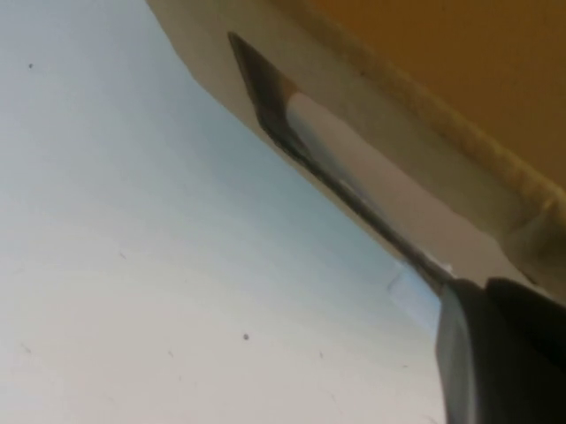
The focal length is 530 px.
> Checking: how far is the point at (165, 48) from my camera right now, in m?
~0.413 m.
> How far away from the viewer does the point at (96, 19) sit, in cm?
~42.1 cm.
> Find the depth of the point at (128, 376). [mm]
~331 mm.
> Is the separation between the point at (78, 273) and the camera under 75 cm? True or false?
True.
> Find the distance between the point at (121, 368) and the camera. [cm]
~33.3 cm.
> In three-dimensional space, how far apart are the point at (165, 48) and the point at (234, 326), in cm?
~22.0 cm.
